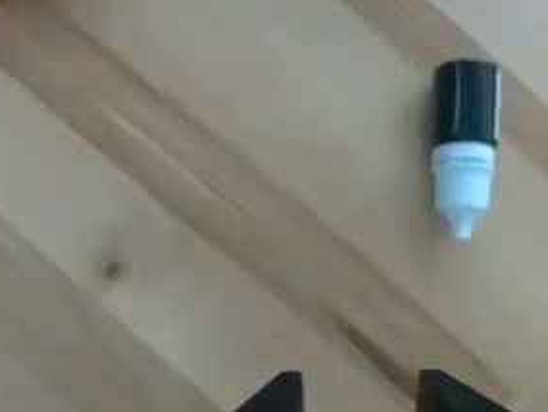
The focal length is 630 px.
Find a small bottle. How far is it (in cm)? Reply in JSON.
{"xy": [464, 77], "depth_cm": 16.9}
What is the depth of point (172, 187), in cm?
17.5
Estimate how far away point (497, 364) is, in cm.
18.2
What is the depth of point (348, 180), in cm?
18.0
